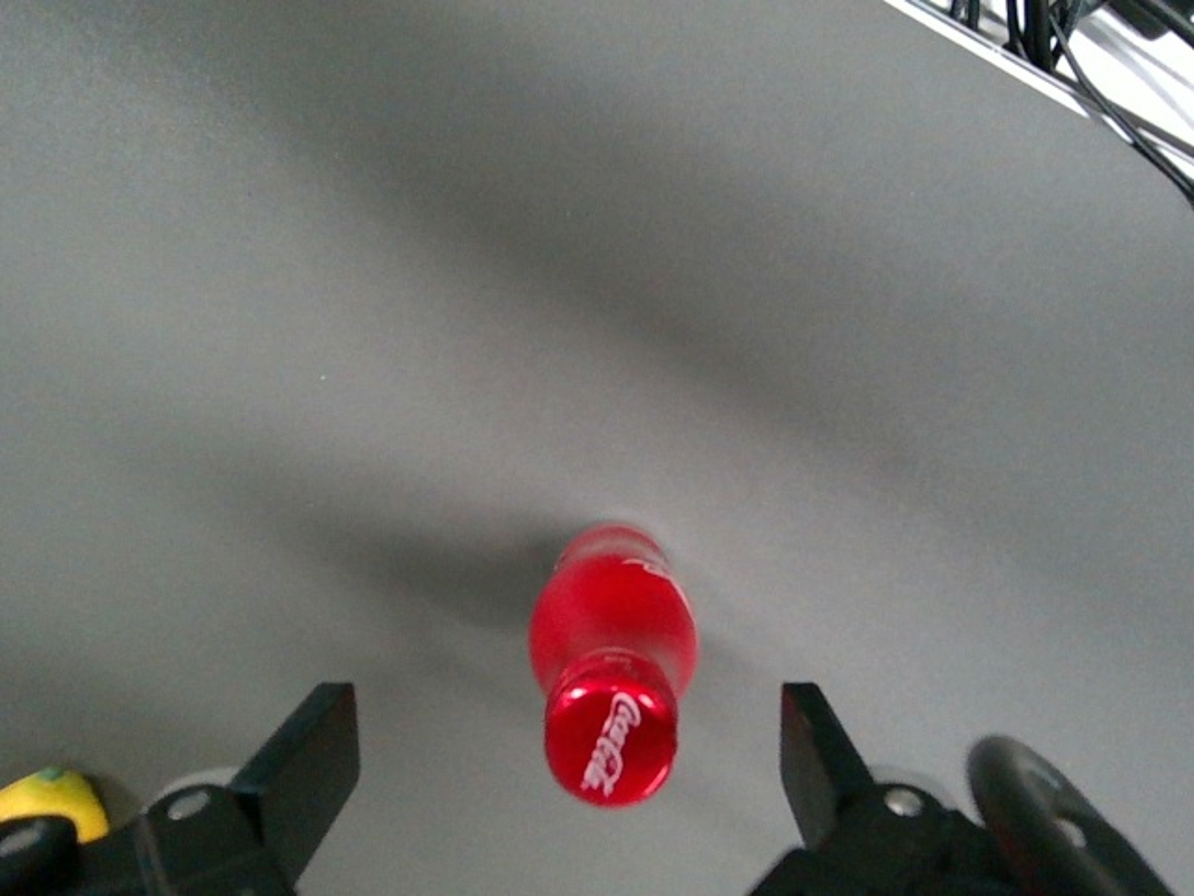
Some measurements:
Q1. Determine the 3D coordinates of the bottle in the camera frame, defined as x right, y down, z forward, and express them in centimetres.
A1. [0.1, 4.3, 17.8]

